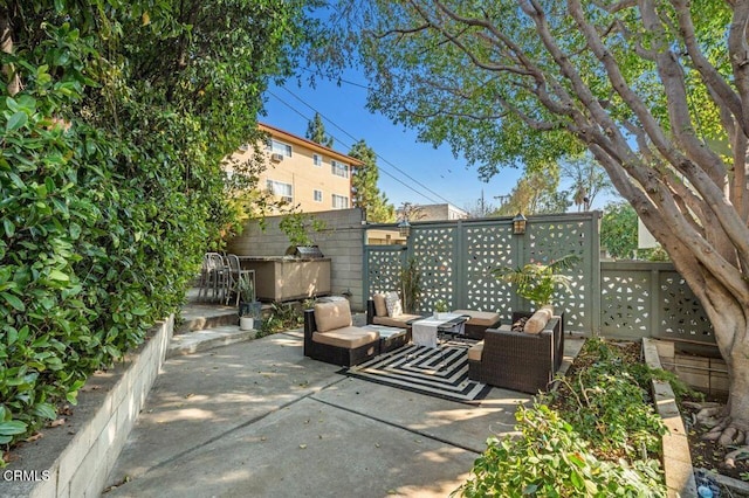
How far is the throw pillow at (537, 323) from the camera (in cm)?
397.6
